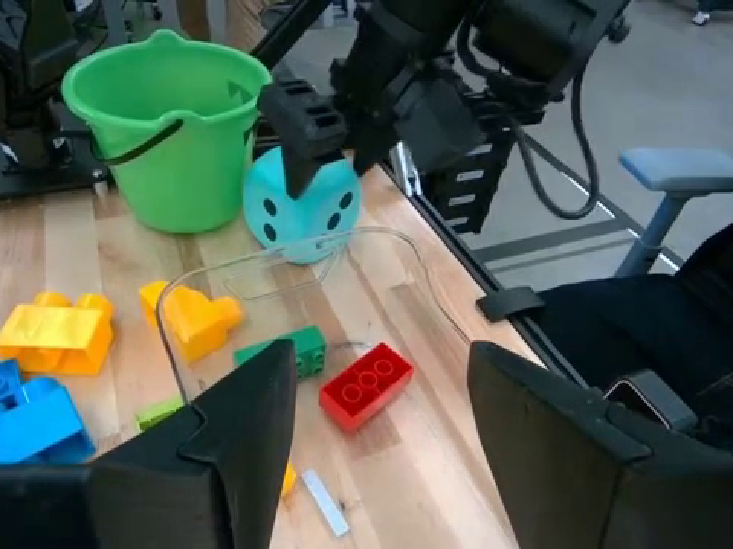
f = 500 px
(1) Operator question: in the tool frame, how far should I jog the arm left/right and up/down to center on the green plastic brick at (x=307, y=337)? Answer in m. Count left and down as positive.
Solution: [0.037, 0.105]
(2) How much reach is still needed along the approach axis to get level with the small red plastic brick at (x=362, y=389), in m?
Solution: 0.195
